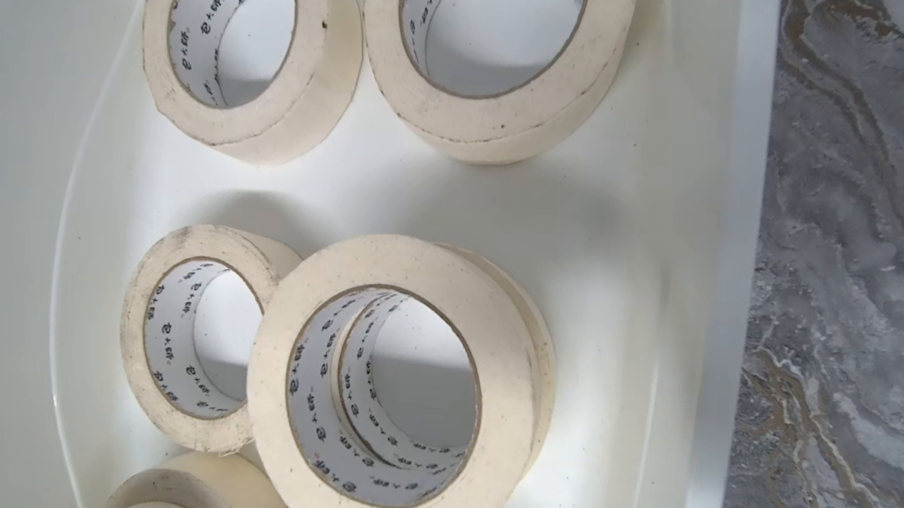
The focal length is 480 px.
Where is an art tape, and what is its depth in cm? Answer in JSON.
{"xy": [397, 496], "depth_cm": 19.1}
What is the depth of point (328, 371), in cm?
22.7
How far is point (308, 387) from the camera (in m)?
0.211
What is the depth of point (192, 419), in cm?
25.6
